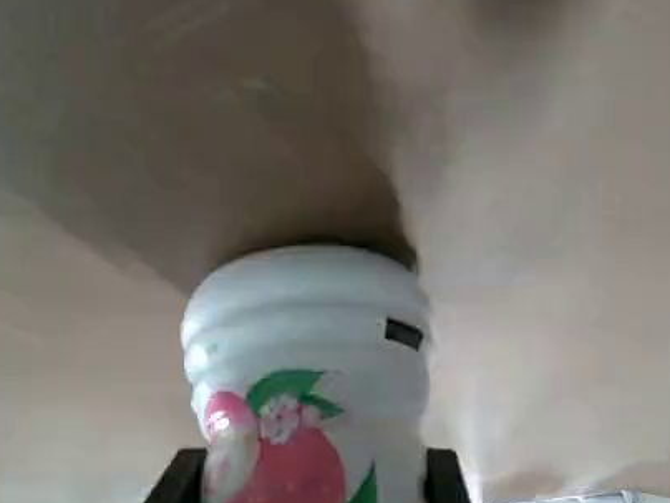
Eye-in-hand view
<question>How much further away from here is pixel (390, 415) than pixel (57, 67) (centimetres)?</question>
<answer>3.5 centimetres</answer>
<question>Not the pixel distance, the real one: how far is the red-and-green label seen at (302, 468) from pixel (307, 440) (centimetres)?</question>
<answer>0.5 centimetres</answer>
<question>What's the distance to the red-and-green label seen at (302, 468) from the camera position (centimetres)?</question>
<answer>12.1 centimetres</answer>
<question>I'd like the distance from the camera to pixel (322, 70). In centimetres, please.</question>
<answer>10.0 centimetres</answer>
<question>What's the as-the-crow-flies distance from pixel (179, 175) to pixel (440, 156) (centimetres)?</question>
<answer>4.9 centimetres</answer>
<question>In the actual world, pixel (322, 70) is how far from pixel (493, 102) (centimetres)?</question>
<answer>3.0 centimetres</answer>
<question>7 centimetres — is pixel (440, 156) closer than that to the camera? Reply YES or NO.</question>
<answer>NO</answer>
